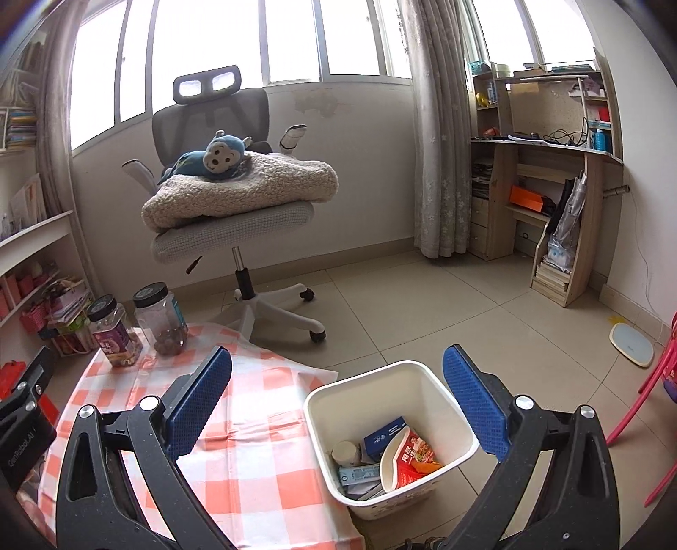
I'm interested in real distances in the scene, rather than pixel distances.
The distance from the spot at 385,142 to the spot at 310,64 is 641 mm.
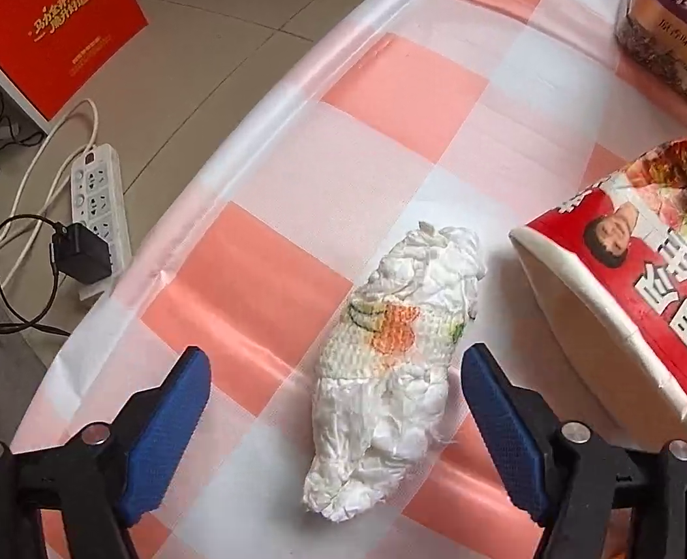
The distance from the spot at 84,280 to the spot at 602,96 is 481 mm.
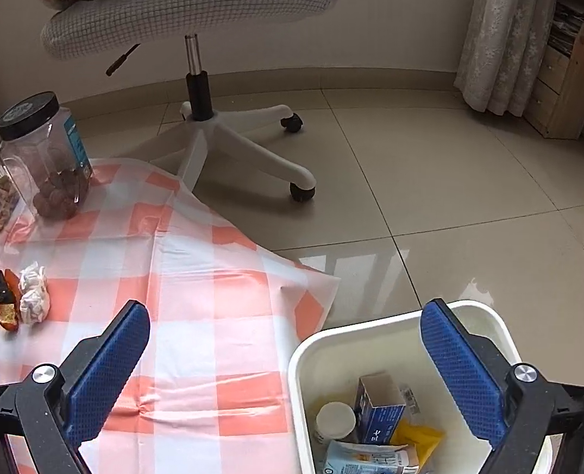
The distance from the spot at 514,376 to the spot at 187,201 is 467 mm.
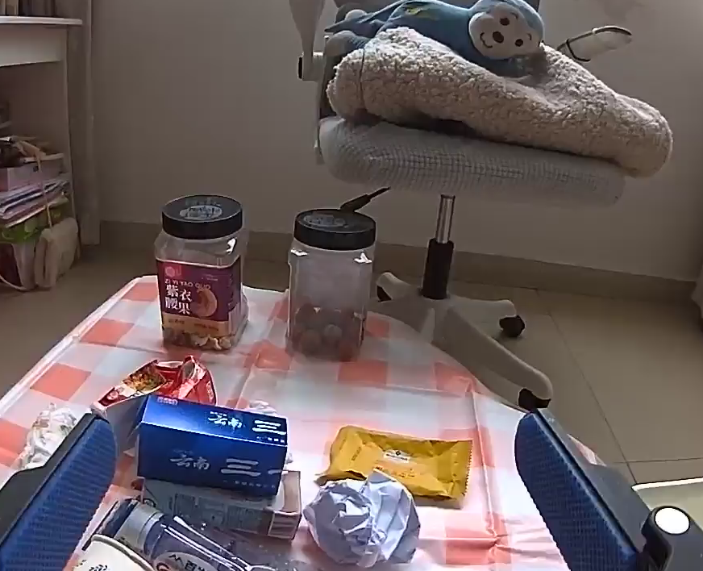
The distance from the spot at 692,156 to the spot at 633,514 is 1672 mm.
